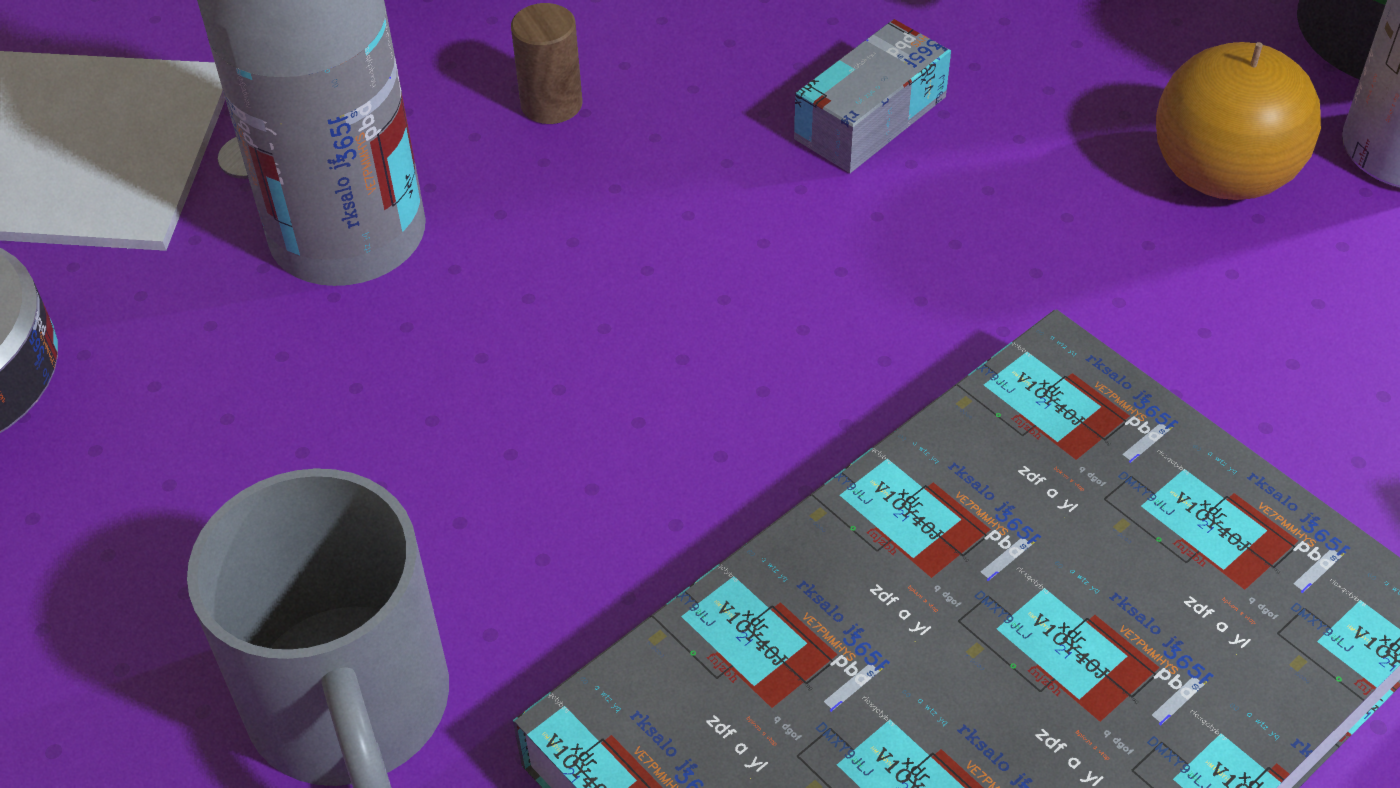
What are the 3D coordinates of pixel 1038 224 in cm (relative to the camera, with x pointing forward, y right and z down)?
(72.6, 13.5, -6.8)

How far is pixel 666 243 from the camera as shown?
72.3 cm

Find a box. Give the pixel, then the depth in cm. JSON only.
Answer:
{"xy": [871, 95], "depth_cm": 73.6}

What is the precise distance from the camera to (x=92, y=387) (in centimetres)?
68.1

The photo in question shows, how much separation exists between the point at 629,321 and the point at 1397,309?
0.963 feet

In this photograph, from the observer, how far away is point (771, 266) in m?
0.71

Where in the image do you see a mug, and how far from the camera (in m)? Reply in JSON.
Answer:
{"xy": [312, 592], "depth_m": 0.602}

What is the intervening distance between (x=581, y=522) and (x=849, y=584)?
0.11 meters

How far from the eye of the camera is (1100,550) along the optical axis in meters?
0.59

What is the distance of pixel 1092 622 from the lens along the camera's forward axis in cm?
57.3

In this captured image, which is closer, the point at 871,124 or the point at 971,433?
the point at 971,433

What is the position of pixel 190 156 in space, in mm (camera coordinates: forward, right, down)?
(752, -211, -98)

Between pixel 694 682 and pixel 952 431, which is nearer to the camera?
pixel 694 682

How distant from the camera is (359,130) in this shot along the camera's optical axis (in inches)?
25.90

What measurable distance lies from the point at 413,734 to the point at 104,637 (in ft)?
0.39

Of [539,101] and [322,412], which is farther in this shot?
[539,101]

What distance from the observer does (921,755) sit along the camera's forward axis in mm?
545

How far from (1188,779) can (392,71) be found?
36.8cm

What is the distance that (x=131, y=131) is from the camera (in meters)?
0.76
